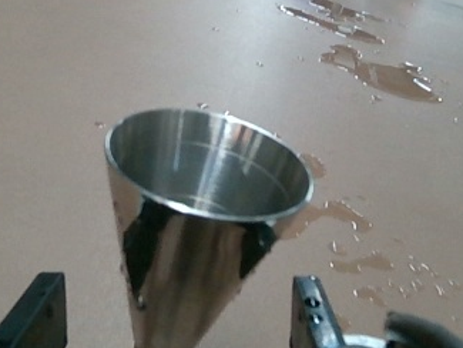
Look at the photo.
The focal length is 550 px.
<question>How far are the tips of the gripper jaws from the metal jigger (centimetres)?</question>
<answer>around 4.7 cm</answer>
